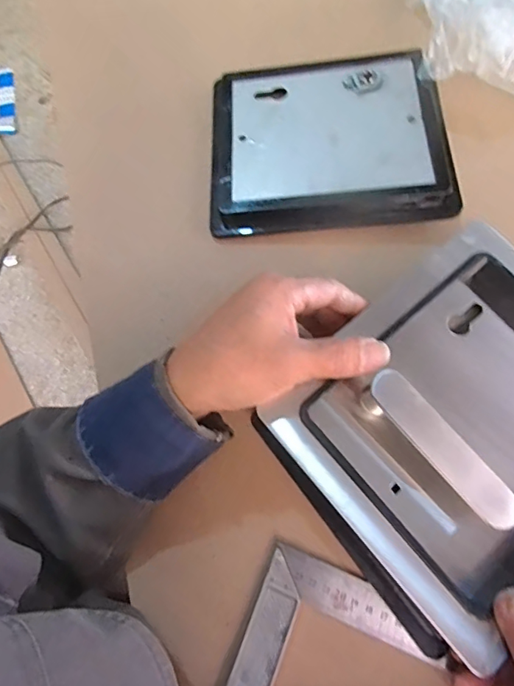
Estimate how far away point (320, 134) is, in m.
0.43
